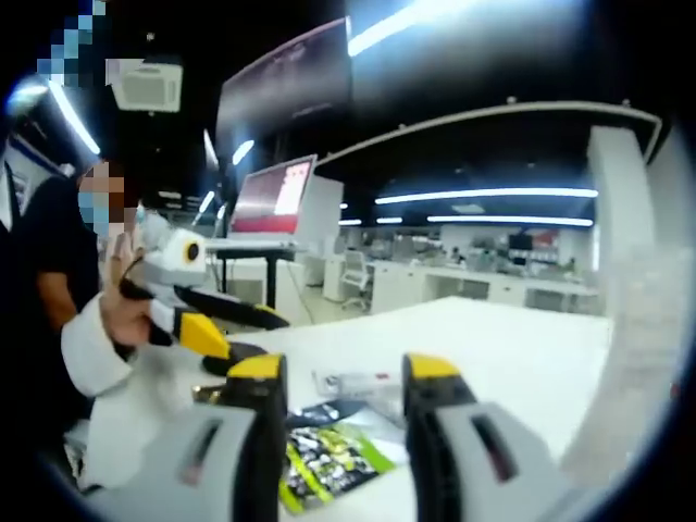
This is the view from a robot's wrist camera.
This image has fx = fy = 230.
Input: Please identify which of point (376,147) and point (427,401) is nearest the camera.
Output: point (427,401)
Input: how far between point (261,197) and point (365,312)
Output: 9.2 feet
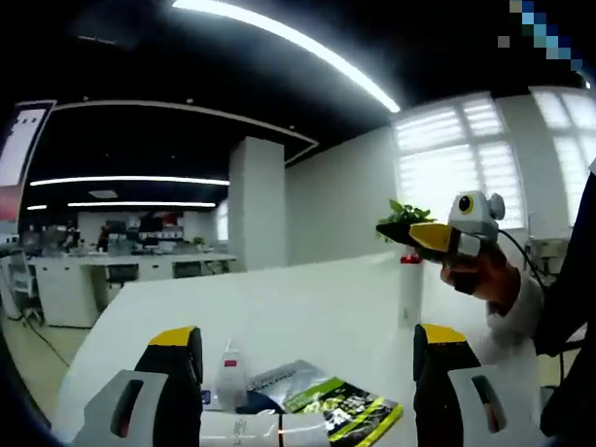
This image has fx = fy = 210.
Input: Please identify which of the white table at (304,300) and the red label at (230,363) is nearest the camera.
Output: the red label
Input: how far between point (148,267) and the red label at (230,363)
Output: 7.7 feet
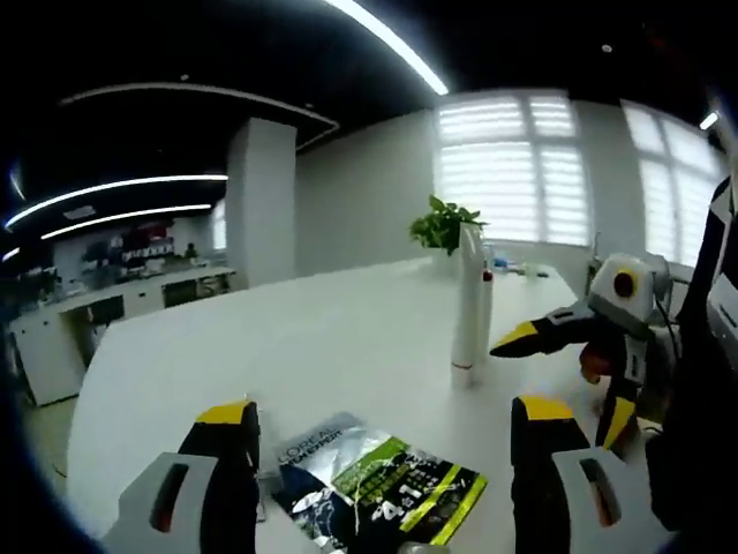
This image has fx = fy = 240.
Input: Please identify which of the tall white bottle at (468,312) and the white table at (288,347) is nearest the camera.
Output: the tall white bottle
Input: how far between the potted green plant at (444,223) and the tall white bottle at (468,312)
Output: 3.1 feet
